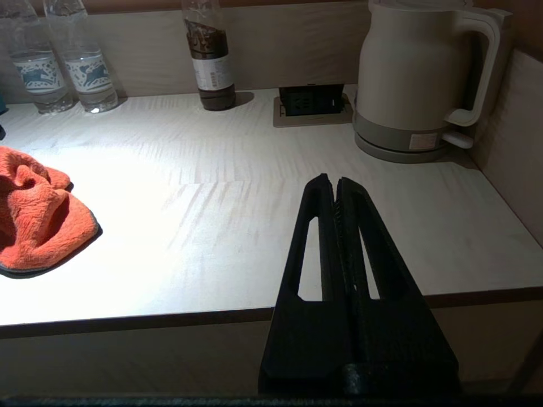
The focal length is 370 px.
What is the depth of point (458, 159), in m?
0.496
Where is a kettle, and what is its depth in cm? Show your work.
Pixel: (411, 116)
Edges: (358, 74), (496, 91)
Apparent size = √((496 − 358)² + (91 − 74)²) = 139 px
Real size ≈ 17.1 cm
Depth = focal length × real size ÷ apparent size = 370 × 17.1 ÷ 139 = 45.5 cm
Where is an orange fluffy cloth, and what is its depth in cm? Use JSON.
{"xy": [42, 221], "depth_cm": 36.6}
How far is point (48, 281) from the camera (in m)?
0.353
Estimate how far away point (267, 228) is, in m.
0.406
